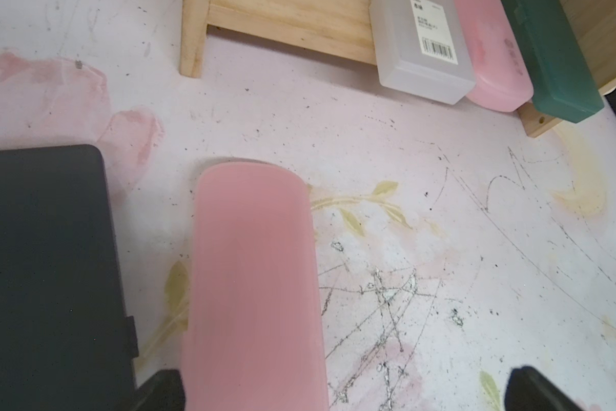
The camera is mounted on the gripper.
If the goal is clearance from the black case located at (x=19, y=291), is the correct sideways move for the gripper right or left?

right

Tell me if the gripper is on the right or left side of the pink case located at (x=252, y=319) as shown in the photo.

right

